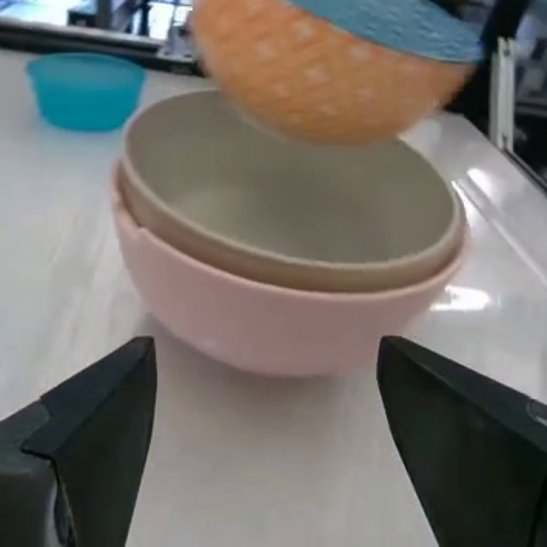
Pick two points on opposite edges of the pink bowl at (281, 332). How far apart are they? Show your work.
Physical size ≈ 13.3 cm
Opposite edges: (125, 262), (418, 315)
Size in the image = √((418 - 125)² + (315 - 262)²) = 298 px
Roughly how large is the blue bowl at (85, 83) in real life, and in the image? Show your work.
Physical size ≈ 10.3 cm
Opposite edges: (33, 88), (139, 96)
Size in the image = √((139 - 33)² + (96 - 88)²) = 106 px
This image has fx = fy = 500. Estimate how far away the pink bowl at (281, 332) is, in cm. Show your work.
Distance from the camera = focal length · physical size / size in the image = 500 · 13.3 / 298 = 22.3 cm
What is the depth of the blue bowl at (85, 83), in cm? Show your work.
Distance from the camera = focal length · physical size / size in the image = 500 · 10.3 / 106 = 48.6 cm
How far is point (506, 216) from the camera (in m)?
0.490
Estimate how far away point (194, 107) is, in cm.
28.4
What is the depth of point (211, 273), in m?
0.194
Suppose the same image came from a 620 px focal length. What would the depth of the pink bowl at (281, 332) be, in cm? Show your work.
Distance from the camera = focal length · physical size / size in the image = 620 · 13.3 / 298 = 27.7 cm
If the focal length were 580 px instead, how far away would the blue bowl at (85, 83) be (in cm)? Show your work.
Distance from the camera = focal length · physical size / size in the image = 580 · 10.3 / 106 = 56.4 cm
